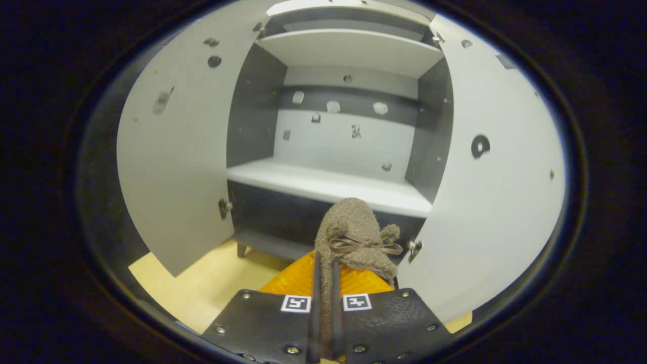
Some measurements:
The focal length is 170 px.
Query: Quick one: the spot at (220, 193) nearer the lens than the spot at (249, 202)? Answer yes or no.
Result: Yes.
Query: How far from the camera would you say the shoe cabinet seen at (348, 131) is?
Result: About 0.530m.
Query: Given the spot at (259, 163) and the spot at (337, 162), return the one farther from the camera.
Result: The spot at (337, 162).
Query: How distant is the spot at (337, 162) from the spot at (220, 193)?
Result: About 0.397m.
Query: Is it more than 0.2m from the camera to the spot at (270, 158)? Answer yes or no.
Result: Yes.
